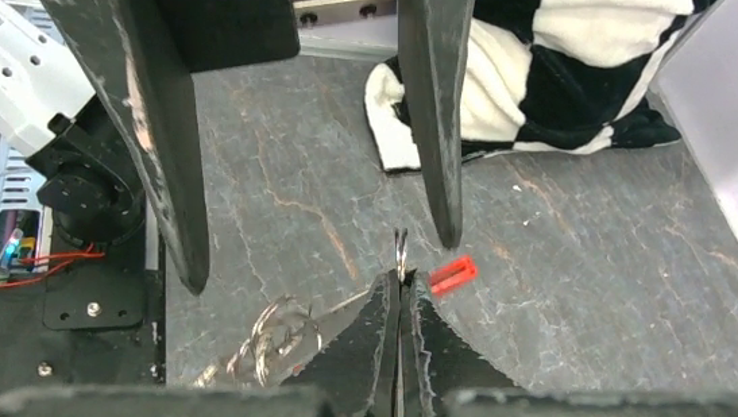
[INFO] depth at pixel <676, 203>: 73.5 cm.
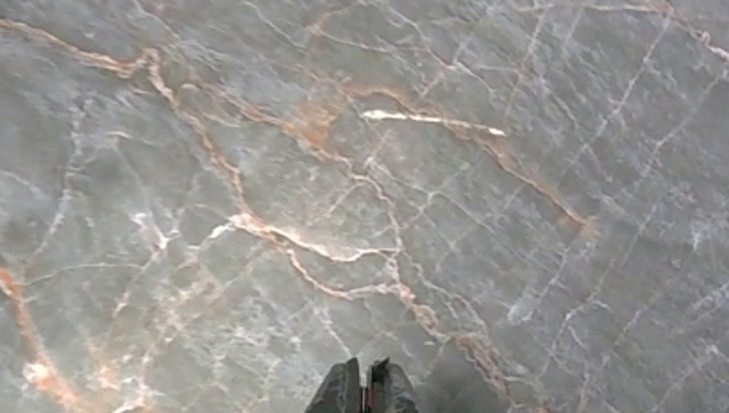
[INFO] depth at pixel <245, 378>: 18.1 cm.
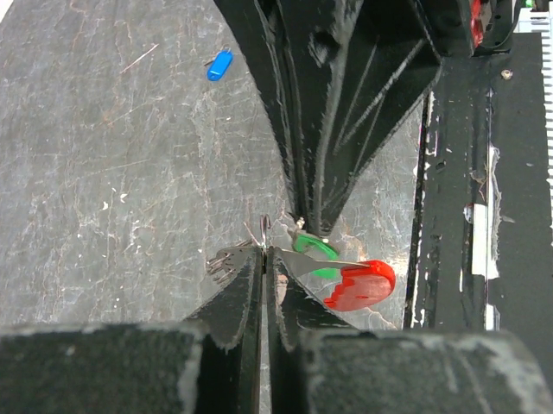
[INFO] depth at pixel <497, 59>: 41.8 cm.
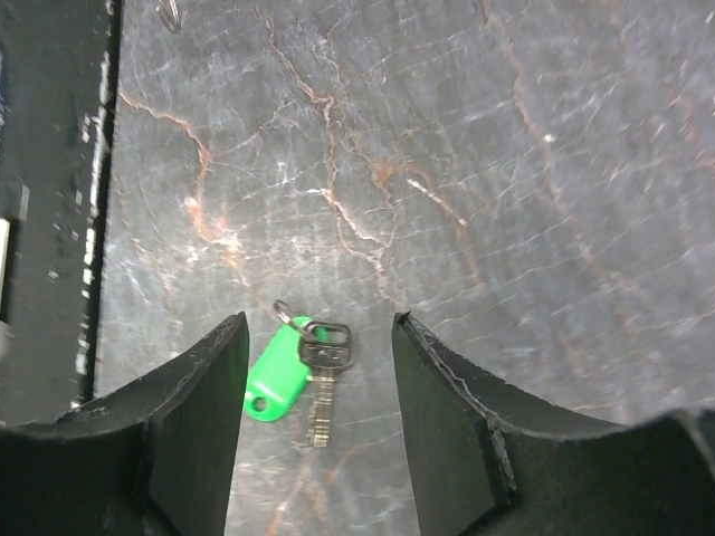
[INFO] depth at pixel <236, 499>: 19.7 cm.
